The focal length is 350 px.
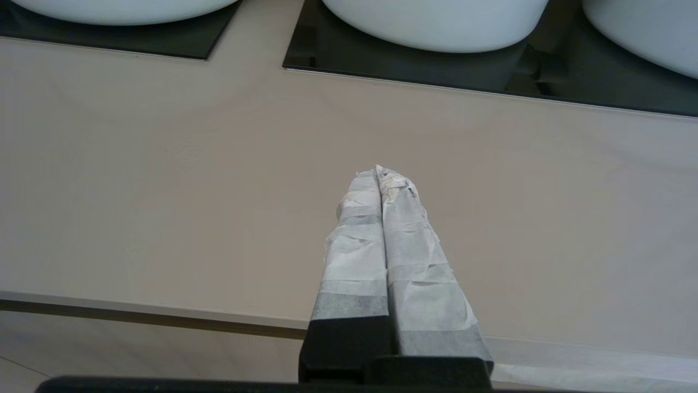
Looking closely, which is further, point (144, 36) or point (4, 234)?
point (144, 36)

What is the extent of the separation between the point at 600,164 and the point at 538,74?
0.450 feet

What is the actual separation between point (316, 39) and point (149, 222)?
0.283 m

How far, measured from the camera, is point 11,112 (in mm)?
296

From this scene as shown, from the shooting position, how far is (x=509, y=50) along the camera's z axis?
0.430 m

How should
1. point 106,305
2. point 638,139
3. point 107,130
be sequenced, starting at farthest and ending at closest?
point 638,139
point 107,130
point 106,305

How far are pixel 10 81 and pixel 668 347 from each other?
0.573 metres

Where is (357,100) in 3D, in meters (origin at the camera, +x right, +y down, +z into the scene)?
(0.008, -0.098, 0.353)

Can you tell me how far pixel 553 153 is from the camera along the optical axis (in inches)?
12.94

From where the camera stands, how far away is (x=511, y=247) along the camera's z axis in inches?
10.42

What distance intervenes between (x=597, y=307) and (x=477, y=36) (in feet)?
0.995

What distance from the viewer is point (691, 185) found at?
0.317 m

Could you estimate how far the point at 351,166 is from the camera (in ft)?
0.984

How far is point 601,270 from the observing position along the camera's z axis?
0.259 metres

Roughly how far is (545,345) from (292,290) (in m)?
0.168

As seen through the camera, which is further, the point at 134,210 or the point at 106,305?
the point at 134,210

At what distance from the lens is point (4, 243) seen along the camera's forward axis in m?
0.225

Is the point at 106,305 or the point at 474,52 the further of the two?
the point at 474,52

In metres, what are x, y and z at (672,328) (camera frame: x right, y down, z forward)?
(0.225, 0.091, 0.237)

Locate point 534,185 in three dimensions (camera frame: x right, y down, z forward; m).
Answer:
(0.162, -0.010, 0.302)

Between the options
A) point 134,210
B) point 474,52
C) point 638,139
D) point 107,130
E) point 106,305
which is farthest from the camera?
point 474,52

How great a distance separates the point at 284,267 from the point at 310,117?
0.508 ft

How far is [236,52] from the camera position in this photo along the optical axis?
38.7cm
